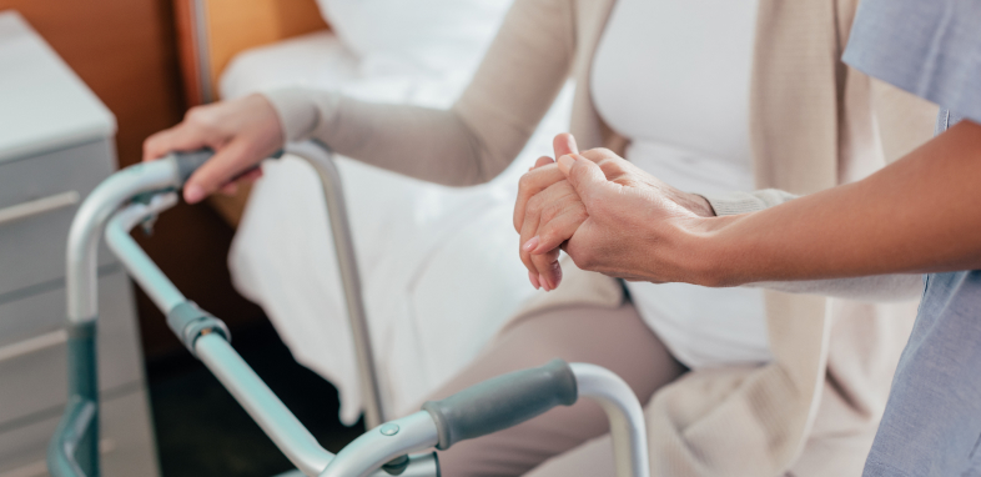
what is distance of the surface at (698, 347) to the camera
Measure in meters. About 1.29 metres
what is distance of the surface at (834, 210) to the camera
Measure in meters. About 0.76 metres
Let me know the depth of the gray rubber grip at (502, 402). Measure in meters. About 0.90 metres
Is the surface at (628, 111) less than 0.97 metres from the camera? No
What's the depth of the surface at (840, 350) in this frame? Measure in meters. About 1.22 metres
Measure the surface at (628, 111) to the surface at (840, 350), straight line. Measure in meters. About 0.33 metres
If you measured straight from the surface at (834, 210) to the gray rubber grip at (502, 402) with a ruler, what would you get? Measure in meters. About 0.28 metres
